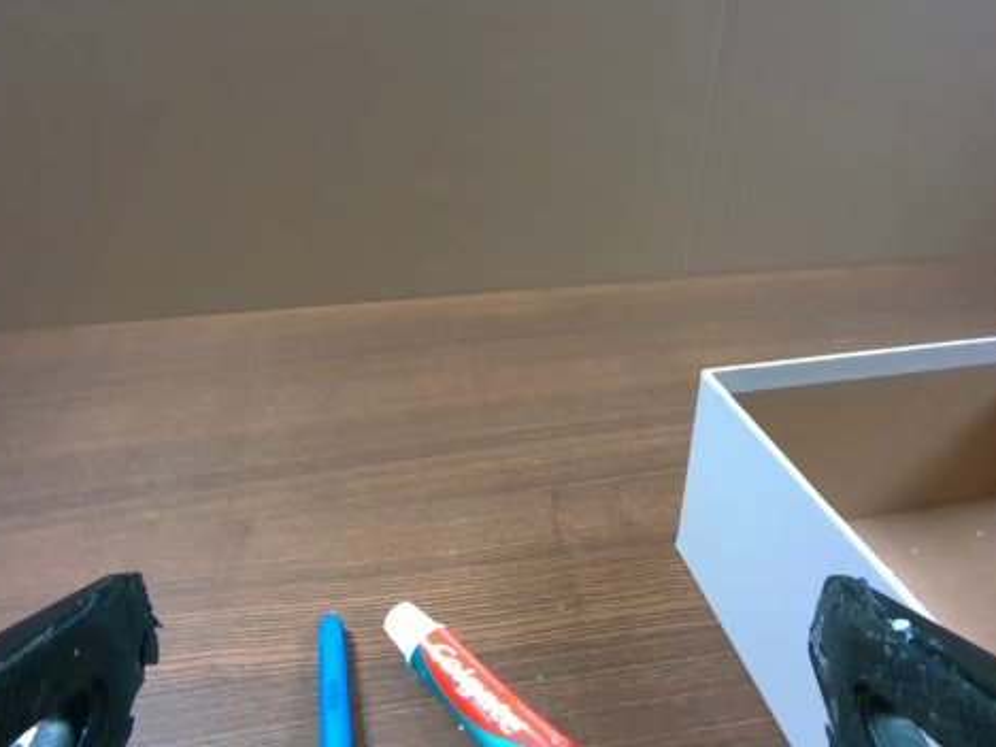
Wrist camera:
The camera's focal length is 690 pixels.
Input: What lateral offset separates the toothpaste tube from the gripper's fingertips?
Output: left 2 mm
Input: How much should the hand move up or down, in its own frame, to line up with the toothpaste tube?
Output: down 152 mm
